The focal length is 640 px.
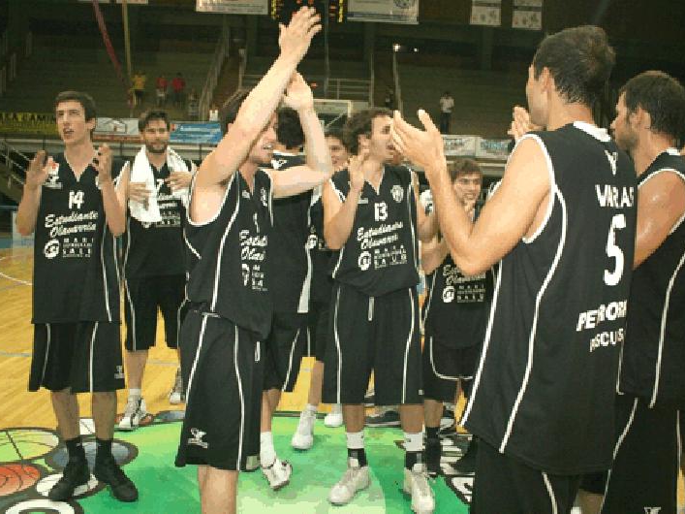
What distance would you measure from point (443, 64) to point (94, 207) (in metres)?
25.2

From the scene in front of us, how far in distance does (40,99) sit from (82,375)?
23660 millimetres

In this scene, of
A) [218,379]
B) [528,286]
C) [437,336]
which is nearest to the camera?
[528,286]

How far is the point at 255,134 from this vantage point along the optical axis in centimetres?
247

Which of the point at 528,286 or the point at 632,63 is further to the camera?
the point at 632,63

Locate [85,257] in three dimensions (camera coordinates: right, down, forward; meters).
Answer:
(-1.56, 0.00, 3.87)

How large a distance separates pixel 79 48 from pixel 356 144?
25.8m

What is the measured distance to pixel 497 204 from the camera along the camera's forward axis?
185 centimetres

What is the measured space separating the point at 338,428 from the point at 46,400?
257 cm

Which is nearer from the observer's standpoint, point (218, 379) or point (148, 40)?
point (218, 379)

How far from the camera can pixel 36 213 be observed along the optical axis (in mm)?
3808

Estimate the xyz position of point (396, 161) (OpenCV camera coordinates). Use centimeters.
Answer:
(35, -62, 411)

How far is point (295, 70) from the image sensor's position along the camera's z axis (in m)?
2.67

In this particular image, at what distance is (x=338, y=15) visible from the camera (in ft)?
46.7

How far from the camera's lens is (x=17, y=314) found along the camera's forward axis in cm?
924

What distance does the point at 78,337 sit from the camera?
3.85 metres

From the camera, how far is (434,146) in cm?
204

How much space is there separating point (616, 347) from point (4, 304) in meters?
10.1

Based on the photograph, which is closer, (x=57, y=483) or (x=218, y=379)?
(x=218, y=379)

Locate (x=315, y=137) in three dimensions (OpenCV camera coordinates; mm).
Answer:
(-139, -613, 3259)

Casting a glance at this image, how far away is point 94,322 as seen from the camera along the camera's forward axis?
3.86m

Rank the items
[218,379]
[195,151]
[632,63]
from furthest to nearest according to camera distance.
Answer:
[632,63]
[195,151]
[218,379]

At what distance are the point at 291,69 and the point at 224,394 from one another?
1.38 meters
